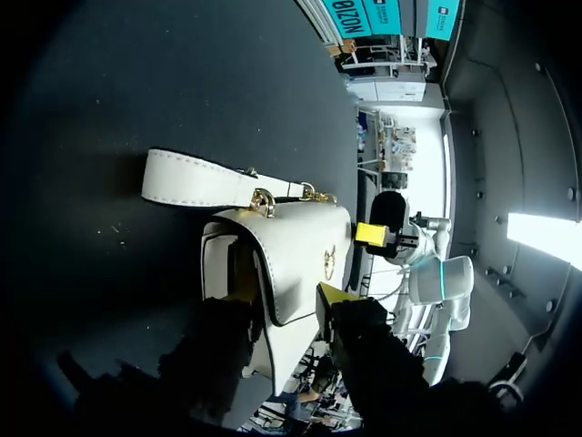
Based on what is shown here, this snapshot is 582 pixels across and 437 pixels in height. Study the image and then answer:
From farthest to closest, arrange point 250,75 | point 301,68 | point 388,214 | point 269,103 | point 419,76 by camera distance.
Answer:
1. point 419,76
2. point 388,214
3. point 301,68
4. point 269,103
5. point 250,75

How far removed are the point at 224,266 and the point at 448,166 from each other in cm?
456.4

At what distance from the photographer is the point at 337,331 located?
0.226ft

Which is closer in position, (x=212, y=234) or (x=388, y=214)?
(x=212, y=234)

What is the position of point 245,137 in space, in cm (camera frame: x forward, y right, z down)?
(15.3, -3.9, -6.8)

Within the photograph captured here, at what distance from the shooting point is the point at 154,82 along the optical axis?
0.07m

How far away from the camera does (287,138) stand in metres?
0.22

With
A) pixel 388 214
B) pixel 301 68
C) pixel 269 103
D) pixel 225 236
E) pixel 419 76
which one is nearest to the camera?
pixel 225 236

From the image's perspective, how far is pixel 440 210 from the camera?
3.19m

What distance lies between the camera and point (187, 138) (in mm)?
104

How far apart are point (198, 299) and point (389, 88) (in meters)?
4.57

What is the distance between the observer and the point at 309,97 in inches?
10.67

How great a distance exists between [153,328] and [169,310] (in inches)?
0.71

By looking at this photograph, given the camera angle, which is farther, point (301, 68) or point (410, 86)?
point (410, 86)

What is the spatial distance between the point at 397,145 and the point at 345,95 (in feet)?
12.79

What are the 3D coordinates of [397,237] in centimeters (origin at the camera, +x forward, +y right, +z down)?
(27.1, 17.0, 3.2)

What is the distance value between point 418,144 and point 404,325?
3.73m

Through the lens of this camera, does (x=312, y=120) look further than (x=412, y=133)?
No

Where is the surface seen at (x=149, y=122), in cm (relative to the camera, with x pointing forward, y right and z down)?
(7.7, -8.0, -5.4)

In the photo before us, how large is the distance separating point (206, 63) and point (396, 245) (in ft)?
1.08

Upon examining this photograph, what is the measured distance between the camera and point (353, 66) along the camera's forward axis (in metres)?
2.70

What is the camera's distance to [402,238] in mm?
265

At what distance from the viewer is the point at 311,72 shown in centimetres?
27.4
